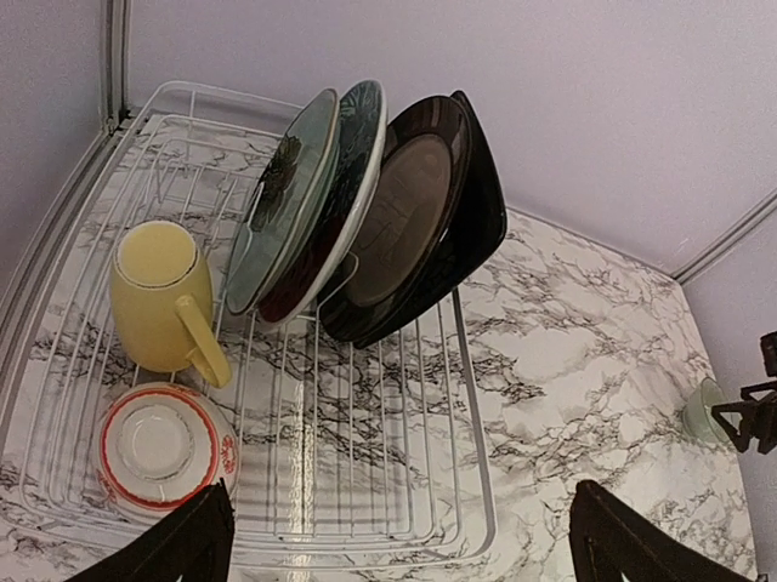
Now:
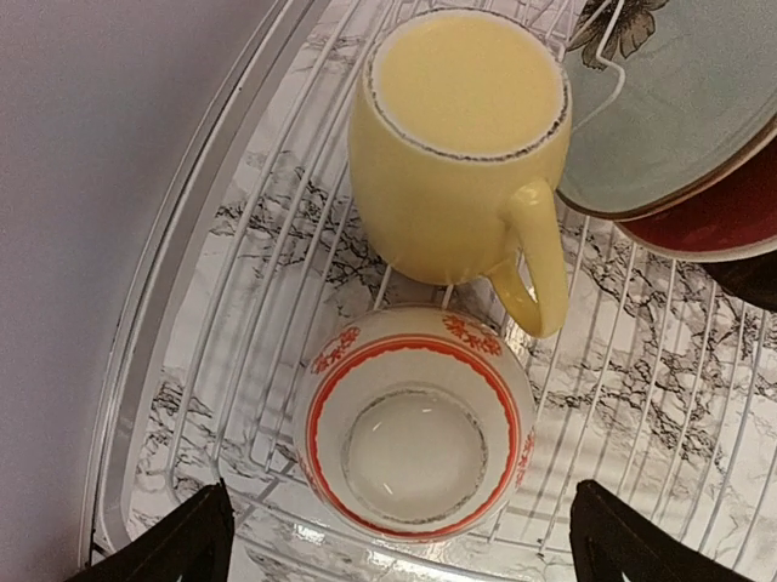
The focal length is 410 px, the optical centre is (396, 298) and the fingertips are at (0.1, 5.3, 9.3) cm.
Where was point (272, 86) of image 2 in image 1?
[63, 258]
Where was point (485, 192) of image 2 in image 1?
[166, 303]
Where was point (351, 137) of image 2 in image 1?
[111, 291]
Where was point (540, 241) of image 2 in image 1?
[195, 323]
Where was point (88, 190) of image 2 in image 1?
out of view
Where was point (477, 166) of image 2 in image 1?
[159, 290]
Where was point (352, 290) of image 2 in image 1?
[119, 388]
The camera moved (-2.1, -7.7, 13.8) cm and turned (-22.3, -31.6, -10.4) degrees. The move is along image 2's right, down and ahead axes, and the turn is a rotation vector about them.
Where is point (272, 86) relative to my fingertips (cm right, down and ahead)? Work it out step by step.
Same point in image 1: (63, 258)
Lens distortion: too large to triangulate
Estimated depth ≈ 24.5 cm
Right of the camera ≈ -8.4 cm
Down from the camera ≈ -14.5 cm
Offset = (right, down, depth) − fingertips = (-8.4, -14.5, 24.5) − (0.1, 5.3, 9.3) = (-8.5, -19.8, 15.2) cm
Would closing now pinch that exact spot? no
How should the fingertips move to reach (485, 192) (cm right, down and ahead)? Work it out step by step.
Same point in image 1: (166, 303)
Lens distortion: large, but it has little effect on this depth
Without the rotation = (166, 303) rotated by (22.3, 31.6, 10.4) degrees = (424, 122)
Shift in y = 122 − 192 = -70 px
Pixels from centre = 122 − 298 = -176 px
Depth = (focal length × move down − pixels from centre × move ahead) ÷ shift = (410 × (-7.7) − (-176) × 13.8) ÷ (-70) = (-3157 − (-2428.8)) ÷ (-70) = -728.2 ÷ (-70) = 10.4 cm
Right of the camera = (x − centre x) × depth ÷ focal length = (485 − 396) × 10.4 ÷ 410 = 2.3 cm
Down from the camera = (y − centre y) × depth ÷ focal length = (192 − 298) × 10.4 ÷ 410 = -2.7 cm
Offset = (right, down, depth) − fingertips = (2.3, -2.7, 10.4) − (0.1, 5.3, 9.3) = (2.2, -8.0, 1.1) cm
Would closing now pinch that exact spot? no
